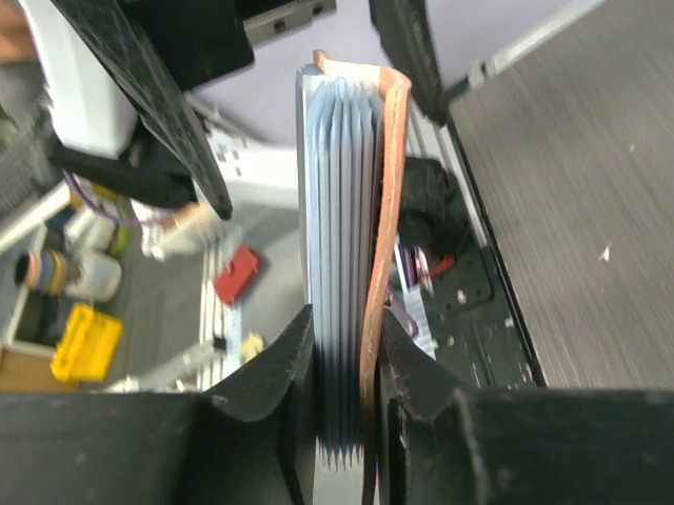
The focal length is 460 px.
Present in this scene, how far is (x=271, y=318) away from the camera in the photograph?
769 millimetres

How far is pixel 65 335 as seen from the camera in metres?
3.133

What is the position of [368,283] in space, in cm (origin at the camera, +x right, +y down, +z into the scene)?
(0.7, 0.7, 9.8)

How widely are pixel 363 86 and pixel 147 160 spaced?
0.382m

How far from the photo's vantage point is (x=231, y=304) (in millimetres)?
832

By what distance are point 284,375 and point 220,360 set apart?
2.551 ft

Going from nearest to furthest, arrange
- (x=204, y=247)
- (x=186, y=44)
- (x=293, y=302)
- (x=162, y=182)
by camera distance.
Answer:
(x=186, y=44) → (x=162, y=182) → (x=293, y=302) → (x=204, y=247)

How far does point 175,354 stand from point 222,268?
1.853 m

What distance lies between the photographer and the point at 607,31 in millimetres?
535

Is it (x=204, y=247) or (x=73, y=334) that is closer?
(x=204, y=247)

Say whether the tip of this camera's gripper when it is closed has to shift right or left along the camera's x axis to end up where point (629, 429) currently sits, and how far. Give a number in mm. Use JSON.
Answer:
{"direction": "right", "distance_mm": 18}

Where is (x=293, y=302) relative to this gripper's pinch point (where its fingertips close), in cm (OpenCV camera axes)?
(-7.3, 6.1, 59.5)

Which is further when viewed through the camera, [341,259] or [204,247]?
[204,247]

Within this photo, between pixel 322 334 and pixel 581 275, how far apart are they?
1.413 feet

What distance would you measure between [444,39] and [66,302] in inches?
143.32

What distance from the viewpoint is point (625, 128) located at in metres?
0.477

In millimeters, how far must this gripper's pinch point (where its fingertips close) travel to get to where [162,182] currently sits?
336

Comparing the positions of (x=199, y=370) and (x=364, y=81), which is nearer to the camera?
(x=364, y=81)

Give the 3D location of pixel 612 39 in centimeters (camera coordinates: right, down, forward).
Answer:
(32.7, -25.3, 52.6)

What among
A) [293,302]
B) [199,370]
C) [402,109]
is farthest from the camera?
[199,370]

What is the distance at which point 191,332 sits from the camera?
8.140 feet

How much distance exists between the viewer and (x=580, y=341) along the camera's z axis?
0.431 metres

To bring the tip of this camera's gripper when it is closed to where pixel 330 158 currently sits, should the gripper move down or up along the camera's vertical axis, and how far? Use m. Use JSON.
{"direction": "up", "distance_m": 0.038}

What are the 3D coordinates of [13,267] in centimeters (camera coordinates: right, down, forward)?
(-235.5, 11.2, 337.8)

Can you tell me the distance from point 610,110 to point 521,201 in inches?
5.34

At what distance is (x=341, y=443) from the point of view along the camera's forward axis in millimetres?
118

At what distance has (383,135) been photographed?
0.294ft
